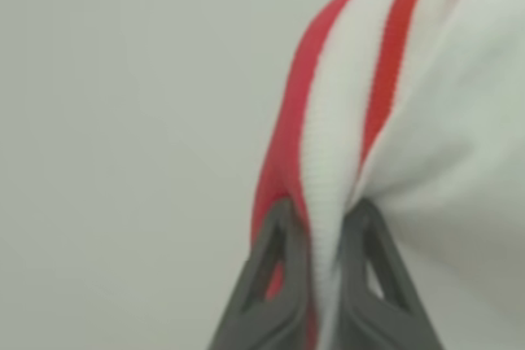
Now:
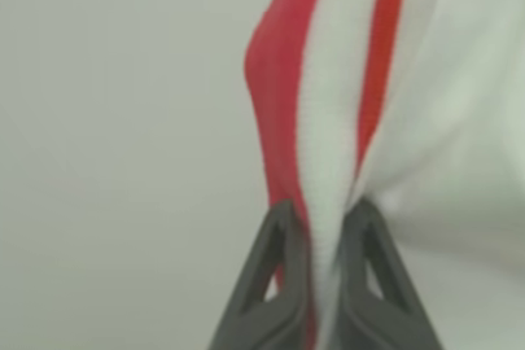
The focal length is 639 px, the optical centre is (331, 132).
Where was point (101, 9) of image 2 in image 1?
[199, 149]
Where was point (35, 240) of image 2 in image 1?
out of view
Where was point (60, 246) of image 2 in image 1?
out of view
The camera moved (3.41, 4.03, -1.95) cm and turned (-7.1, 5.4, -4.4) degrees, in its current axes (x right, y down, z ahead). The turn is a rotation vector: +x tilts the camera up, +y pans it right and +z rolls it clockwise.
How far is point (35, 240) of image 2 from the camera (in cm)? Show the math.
In image 1: out of view, so can't triangulate
Depth ~ 51.0 cm
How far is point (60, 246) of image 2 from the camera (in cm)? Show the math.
In image 1: out of view, so can't triangulate
Depth ~ 52.2 cm
